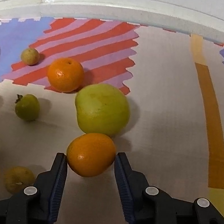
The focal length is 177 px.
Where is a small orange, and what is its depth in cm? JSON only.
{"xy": [91, 154], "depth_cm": 11.2}
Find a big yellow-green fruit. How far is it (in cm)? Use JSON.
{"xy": [102, 109], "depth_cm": 14.1}
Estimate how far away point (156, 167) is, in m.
0.15
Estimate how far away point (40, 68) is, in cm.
24.4
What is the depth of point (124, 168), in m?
0.10
